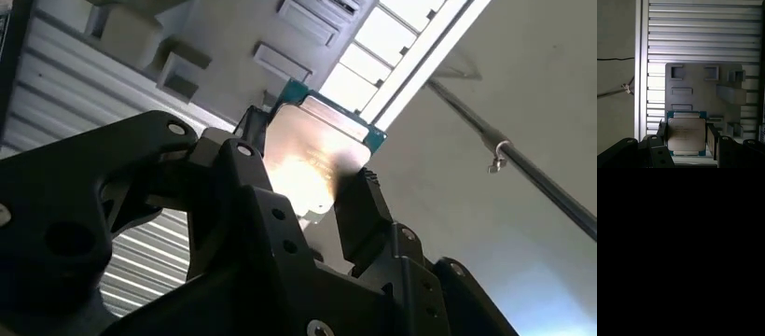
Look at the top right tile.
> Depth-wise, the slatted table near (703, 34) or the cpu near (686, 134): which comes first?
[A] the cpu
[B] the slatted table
A
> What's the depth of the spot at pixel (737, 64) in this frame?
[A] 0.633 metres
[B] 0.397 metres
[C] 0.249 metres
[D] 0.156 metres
B
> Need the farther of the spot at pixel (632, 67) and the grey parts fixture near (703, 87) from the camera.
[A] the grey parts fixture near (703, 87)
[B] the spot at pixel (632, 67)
B
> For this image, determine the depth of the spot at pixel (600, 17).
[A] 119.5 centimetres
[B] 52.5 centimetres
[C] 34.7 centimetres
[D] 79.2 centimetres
A
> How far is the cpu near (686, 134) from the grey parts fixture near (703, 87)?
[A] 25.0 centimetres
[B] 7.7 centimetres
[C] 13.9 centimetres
A
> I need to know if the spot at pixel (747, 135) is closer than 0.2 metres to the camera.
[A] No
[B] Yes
A
